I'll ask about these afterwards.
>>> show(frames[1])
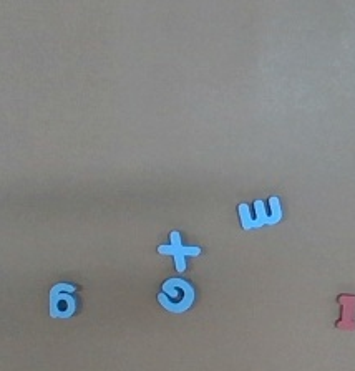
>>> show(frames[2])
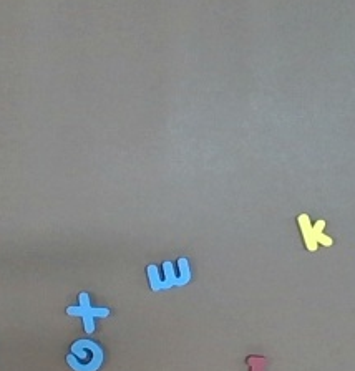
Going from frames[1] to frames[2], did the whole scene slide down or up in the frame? down
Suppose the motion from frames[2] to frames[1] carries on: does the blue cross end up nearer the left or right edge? right
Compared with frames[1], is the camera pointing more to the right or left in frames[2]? right
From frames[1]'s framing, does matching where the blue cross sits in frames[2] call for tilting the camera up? yes
